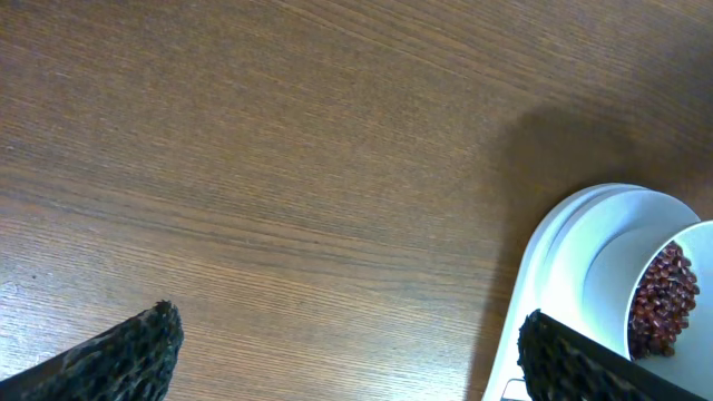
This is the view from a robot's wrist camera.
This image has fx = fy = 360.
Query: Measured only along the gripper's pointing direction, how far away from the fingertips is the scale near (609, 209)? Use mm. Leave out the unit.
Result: 154
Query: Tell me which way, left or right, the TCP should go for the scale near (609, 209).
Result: right
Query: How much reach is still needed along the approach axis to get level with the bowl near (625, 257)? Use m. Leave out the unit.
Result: 0.119
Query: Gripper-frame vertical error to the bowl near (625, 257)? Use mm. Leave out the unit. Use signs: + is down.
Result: 61
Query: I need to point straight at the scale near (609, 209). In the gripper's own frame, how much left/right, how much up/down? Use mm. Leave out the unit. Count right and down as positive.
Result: (178, 45)
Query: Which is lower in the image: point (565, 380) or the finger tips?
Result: point (565, 380)
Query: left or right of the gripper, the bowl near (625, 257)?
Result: right
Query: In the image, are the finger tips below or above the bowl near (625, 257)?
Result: below
